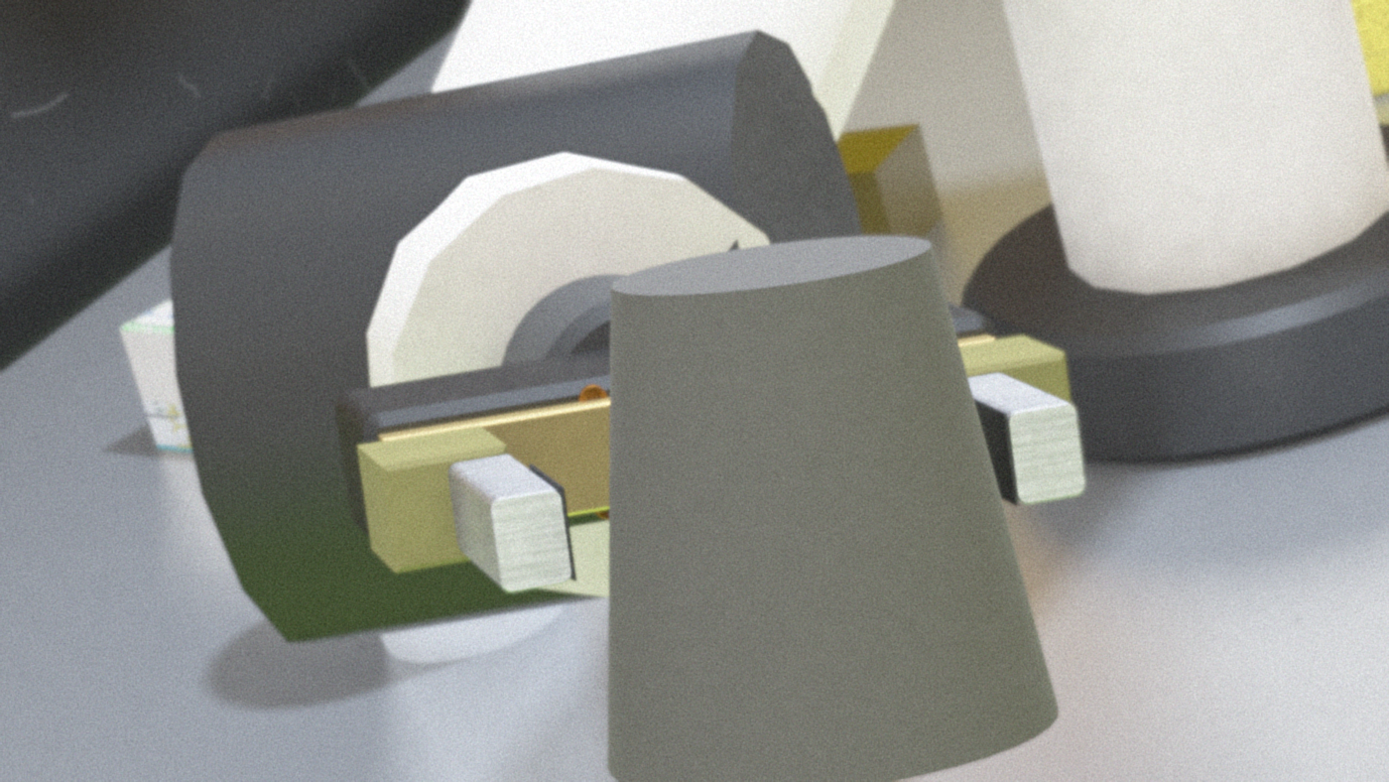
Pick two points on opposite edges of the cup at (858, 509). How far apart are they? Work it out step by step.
Physical span ≈ 6.3 cm
Edges: (609, 509), (1003, 509)
Span in pixels = 1003 − 609 = 394 px
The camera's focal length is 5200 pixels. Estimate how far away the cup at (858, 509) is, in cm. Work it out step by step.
Depth = focal length × physical span / span in pixels = 5200 × 6.3 / 394 = 83.1 cm
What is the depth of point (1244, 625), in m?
1.18
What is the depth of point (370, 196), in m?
1.03
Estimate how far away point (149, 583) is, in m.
1.39
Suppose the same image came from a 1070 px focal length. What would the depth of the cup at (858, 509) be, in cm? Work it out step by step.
Depth = focal length × physical span / span in pixels = 1070 × 6.3 / 394 = 17.1 cm
